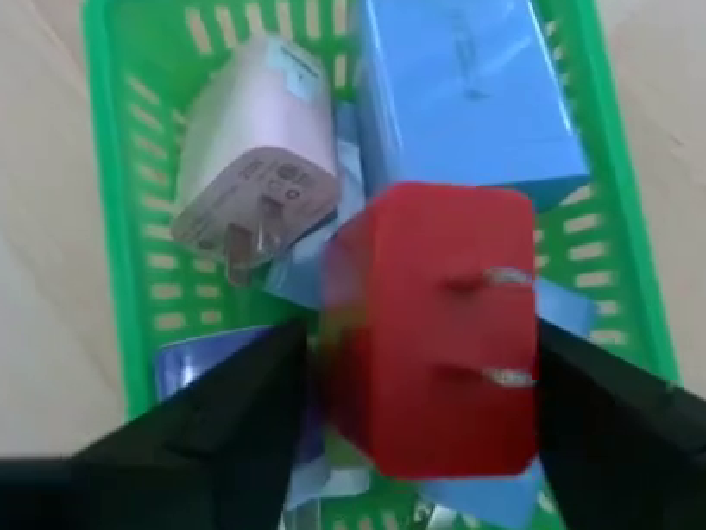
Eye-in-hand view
To reach the red block seen at x=425, y=320, the green basket seen at x=171, y=16 would have to move horizontally in the image, toward the right.
the depth move for the pale blue block seen at x=463, y=111 to reach the red block seen at x=425, y=320, relative to the camera, is closer
Direction to move the gripper sideways, toward the pale blue block seen at x=463, y=111: right.
In image terms, the vertical direction the pale blue block seen at x=463, y=111 must move to reach the red block seen at x=425, y=320 is down.
